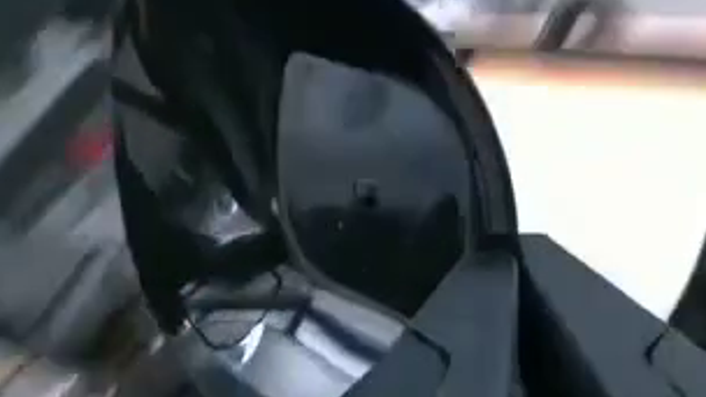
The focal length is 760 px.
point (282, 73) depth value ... 142 millimetres
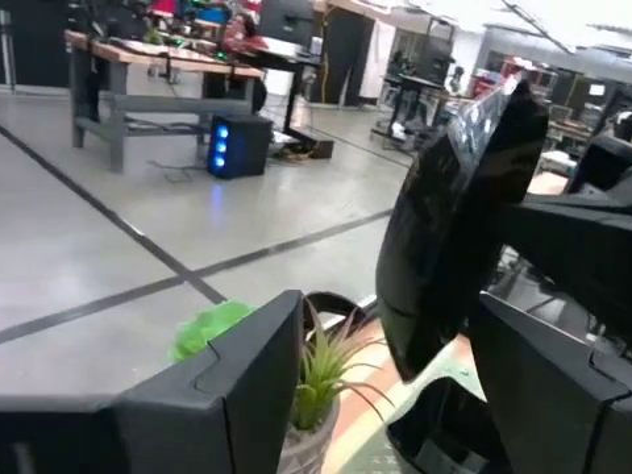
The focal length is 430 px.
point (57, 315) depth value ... 1783 millimetres
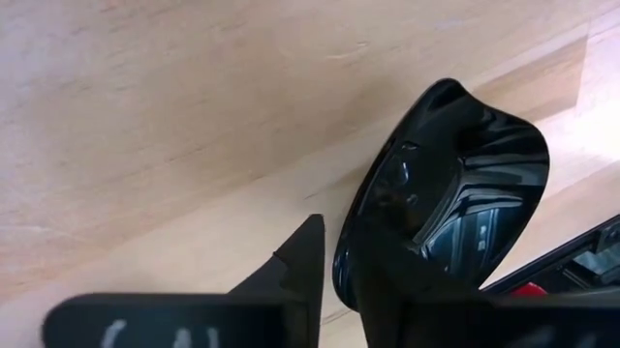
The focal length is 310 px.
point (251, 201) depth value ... 117 millimetres
